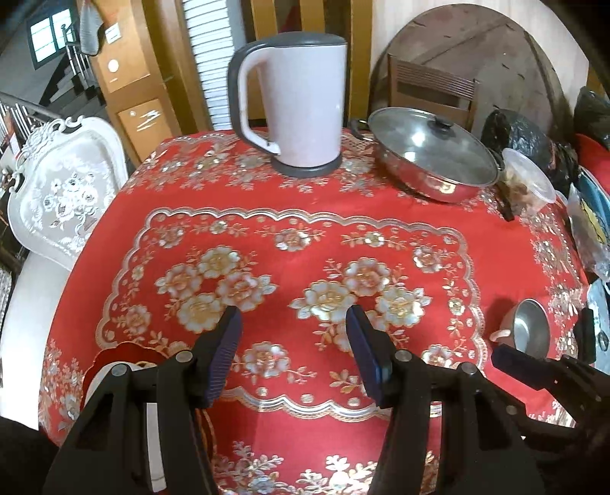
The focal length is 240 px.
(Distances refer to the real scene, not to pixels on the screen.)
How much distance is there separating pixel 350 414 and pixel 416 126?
527 mm

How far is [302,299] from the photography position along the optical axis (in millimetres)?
282

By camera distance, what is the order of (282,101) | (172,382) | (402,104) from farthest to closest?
1. (402,104)
2. (282,101)
3. (172,382)

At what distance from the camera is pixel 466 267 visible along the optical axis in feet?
0.94

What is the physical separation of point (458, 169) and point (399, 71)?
49.8cm

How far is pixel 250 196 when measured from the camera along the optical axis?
391 millimetres

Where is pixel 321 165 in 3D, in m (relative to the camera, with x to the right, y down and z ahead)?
(0.050, -0.151, 0.402)

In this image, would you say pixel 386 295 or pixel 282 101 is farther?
pixel 282 101

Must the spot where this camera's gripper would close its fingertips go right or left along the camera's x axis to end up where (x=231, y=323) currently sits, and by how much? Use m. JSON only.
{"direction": "left", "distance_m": 0.029}

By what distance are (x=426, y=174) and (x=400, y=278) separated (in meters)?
0.16

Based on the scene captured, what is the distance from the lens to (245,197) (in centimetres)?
39.2

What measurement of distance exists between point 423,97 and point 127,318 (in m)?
1.08

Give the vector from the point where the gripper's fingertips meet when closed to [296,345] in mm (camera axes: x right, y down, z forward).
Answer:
(4, 75, 121)

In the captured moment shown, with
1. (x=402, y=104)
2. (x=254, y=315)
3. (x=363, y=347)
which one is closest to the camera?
(x=363, y=347)

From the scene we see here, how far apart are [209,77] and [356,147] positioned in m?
0.77

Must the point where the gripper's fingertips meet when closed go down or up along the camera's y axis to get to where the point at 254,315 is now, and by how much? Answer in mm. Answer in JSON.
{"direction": "down", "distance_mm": 45}

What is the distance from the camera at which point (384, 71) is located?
0.70 metres

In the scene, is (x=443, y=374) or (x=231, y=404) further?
(x=231, y=404)

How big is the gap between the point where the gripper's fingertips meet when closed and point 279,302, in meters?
0.16

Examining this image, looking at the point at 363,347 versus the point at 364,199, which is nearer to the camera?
the point at 363,347

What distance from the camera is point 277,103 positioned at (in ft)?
1.01

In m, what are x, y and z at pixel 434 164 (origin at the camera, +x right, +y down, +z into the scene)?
(0.303, -0.183, 0.415)

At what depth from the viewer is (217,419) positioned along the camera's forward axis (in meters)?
0.20

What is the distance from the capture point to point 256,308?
0.28 m

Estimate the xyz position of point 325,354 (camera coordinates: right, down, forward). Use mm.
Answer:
(36, 118, 244)

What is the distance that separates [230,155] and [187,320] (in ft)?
1.17

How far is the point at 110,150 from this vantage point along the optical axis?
538 millimetres
